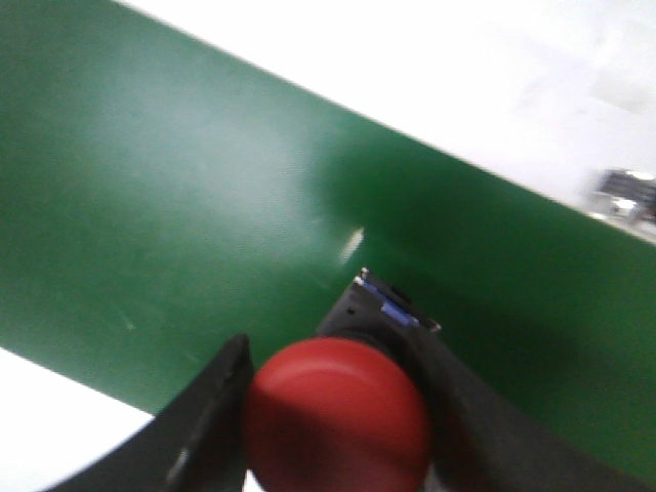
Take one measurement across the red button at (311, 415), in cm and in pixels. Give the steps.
Real span ≈ 3.3 cm
Opposite edges: (244, 415), (426, 415)
Apparent span = 426 - 244 = 182 px
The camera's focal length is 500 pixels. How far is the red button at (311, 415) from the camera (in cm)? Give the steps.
Distance = focal length * real span / apparent span = 500 * 3.3 / 182 = 9.1 cm
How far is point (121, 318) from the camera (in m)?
0.206
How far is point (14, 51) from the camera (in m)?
0.193
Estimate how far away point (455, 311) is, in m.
0.198
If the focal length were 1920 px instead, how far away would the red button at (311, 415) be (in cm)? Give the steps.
Distance = focal length * real span / apparent span = 1920 * 3.3 / 182 = 34.8 cm
